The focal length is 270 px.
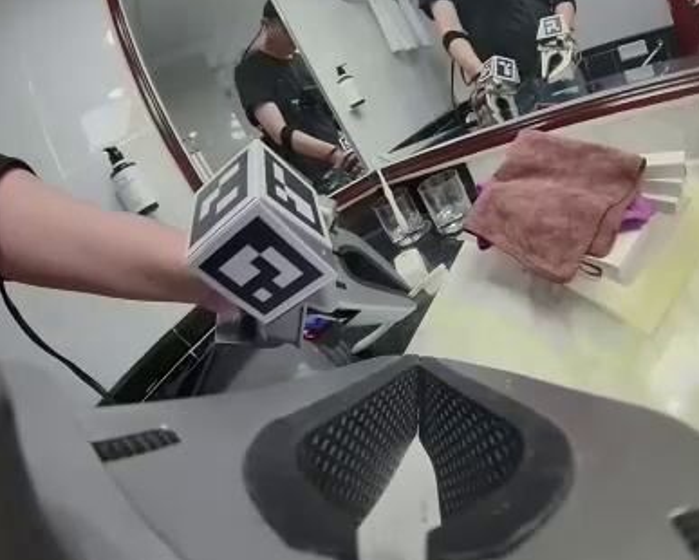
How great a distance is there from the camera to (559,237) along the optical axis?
18.9 cm

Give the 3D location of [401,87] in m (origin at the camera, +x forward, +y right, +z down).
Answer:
(1.098, 0.218, -0.936)

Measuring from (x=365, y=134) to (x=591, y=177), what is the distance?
37.07 inches

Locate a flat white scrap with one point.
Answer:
(392, 528)

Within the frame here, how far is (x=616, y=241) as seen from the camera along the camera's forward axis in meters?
0.154

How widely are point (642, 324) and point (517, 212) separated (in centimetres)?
15.5

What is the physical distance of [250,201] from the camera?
13.1 centimetres

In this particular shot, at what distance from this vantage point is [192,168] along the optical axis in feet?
1.987

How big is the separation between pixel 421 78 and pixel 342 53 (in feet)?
1.886

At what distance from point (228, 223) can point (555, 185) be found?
0.283 meters

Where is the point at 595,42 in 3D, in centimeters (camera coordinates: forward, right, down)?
(97.8, 178.3, -174.6)

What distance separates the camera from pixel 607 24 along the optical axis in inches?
32.02

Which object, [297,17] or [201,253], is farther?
[297,17]

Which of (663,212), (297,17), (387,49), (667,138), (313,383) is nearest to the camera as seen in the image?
(313,383)

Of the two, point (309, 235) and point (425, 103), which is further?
point (425, 103)

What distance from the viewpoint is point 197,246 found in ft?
0.477

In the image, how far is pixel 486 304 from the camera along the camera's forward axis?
0.926 ft

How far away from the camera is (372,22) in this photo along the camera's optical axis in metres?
0.959
